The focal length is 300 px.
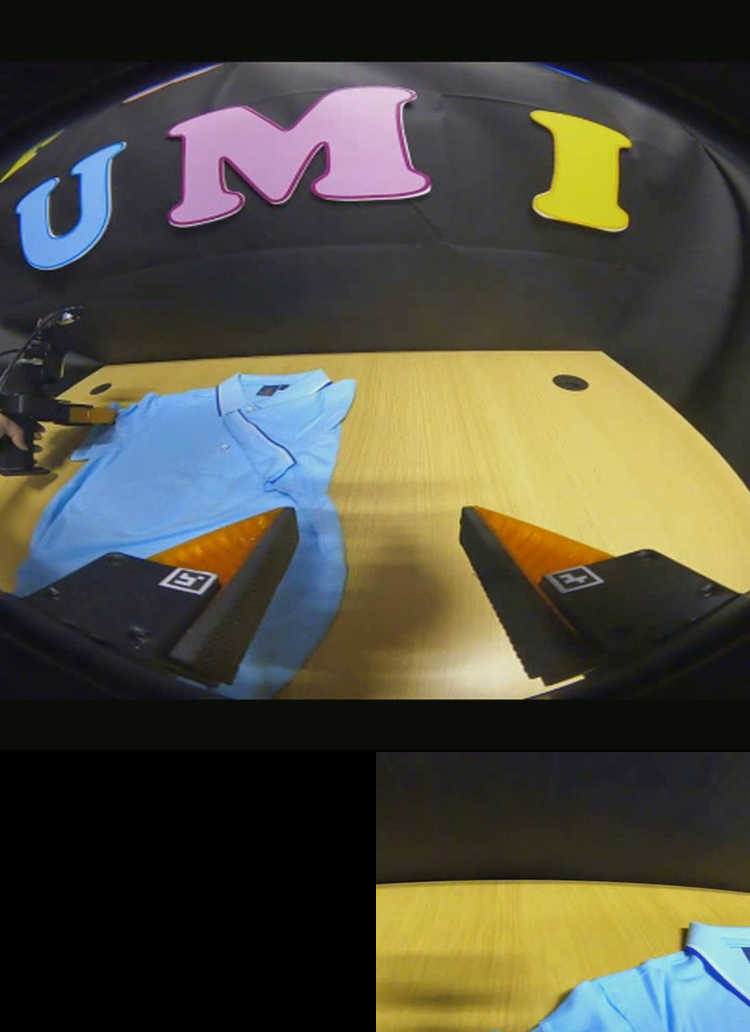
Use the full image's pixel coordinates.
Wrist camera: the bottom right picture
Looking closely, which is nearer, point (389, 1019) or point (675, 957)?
point (389, 1019)

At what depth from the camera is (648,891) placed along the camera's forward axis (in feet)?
1.117

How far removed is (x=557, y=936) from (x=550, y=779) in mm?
146

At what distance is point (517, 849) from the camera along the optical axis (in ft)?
0.897

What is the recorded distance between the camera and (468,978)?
0.192 meters

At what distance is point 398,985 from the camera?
6.83 inches

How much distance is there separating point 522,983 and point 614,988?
6.5cm

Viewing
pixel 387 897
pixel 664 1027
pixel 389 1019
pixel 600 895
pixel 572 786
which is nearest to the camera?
pixel 389 1019

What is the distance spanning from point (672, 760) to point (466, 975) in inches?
9.88

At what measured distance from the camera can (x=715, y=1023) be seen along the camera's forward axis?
0.570ft

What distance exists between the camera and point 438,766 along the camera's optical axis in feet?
0.618

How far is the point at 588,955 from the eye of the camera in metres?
0.232

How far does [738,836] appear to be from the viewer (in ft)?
0.927

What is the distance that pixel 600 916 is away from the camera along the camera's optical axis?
282mm

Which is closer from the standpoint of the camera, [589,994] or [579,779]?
[589,994]

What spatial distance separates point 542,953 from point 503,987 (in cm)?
4.8

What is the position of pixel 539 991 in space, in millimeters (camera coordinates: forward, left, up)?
(192, 15, -76)

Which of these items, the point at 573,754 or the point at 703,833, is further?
the point at 703,833

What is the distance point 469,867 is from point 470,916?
6.0 centimetres

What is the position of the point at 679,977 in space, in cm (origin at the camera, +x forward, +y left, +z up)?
(21.6, -9.6, -7.2)

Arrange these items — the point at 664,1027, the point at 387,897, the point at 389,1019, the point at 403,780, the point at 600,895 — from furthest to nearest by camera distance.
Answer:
1. the point at 600,895
2. the point at 387,897
3. the point at 403,780
4. the point at 664,1027
5. the point at 389,1019

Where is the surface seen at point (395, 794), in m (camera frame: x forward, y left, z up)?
(0.197, 0.124, 0.095)
